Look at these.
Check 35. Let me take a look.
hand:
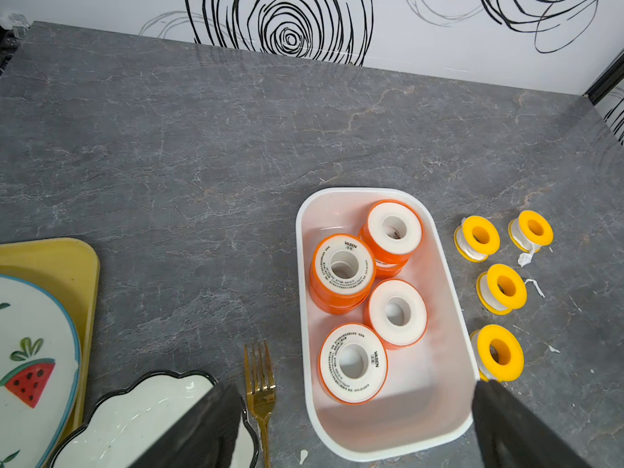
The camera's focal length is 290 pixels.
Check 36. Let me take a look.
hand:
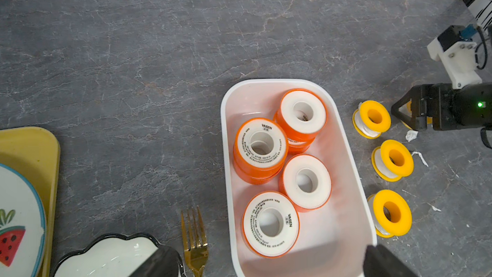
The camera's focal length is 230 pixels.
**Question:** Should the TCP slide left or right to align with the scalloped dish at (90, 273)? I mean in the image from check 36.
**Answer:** Left

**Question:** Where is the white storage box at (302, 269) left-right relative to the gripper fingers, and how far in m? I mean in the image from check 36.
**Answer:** Right 0.041 m

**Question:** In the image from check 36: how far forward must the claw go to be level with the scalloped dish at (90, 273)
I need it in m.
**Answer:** 0.086 m

